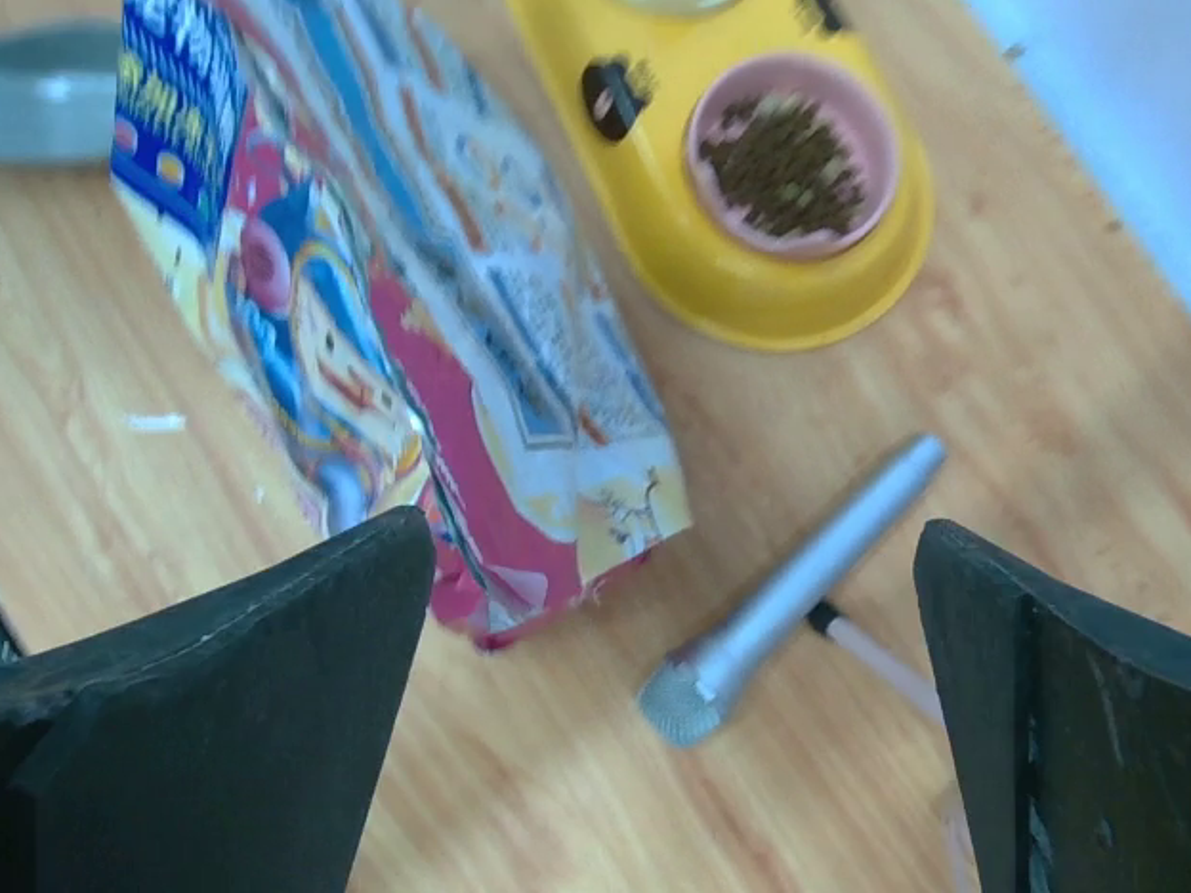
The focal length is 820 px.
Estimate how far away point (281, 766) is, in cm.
9.6
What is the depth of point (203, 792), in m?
0.082
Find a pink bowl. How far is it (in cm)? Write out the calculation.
Pixel: (781, 73)
Edges: (716, 81), (867, 232)
Size in the image = sqrt((867 - 716)^2 + (232 - 81)^2) = 214 px
Actual size ≈ 12.8 cm
Distance from the camera = focal length * actual size / size in the image = 820 * 12.8 / 214 = 49.0 cm
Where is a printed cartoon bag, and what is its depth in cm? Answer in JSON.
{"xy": [344, 197], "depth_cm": 23.3}
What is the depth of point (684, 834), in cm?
46.2
